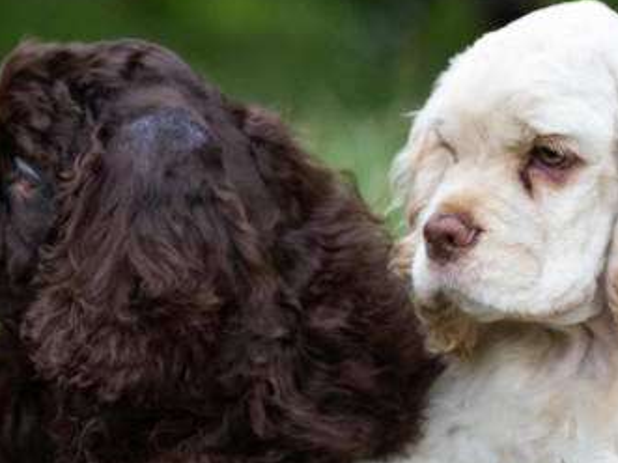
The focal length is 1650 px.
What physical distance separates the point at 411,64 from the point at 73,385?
29.5 ft

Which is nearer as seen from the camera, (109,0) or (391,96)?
(391,96)

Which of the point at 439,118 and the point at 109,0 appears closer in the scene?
the point at 439,118

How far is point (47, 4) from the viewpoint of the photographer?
2803 cm

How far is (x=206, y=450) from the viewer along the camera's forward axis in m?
4.21

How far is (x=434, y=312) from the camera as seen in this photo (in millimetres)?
4409

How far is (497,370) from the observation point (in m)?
4.52

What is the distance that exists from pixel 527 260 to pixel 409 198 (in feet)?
1.99

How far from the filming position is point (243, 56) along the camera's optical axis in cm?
2517

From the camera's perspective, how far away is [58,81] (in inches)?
172

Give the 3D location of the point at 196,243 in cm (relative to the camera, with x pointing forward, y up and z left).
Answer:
(412, -3, 27)

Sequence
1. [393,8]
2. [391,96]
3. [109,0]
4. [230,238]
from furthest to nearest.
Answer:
[109,0] > [393,8] > [391,96] > [230,238]

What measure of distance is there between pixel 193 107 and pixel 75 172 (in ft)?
1.12

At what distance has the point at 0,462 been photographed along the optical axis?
4.60 metres

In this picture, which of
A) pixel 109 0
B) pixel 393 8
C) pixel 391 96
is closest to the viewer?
pixel 391 96

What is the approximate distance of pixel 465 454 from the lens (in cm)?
450

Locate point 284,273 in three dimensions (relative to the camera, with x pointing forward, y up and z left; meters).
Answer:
(4.33, -0.11, 0.06)

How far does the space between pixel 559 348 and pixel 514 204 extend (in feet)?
1.63

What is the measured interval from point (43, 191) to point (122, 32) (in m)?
20.9

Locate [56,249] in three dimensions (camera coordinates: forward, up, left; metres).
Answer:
(4.27, -0.05, 0.63)

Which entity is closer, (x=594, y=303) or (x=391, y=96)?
(x=594, y=303)

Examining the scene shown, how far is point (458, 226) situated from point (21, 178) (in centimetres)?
115

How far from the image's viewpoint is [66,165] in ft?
14.2
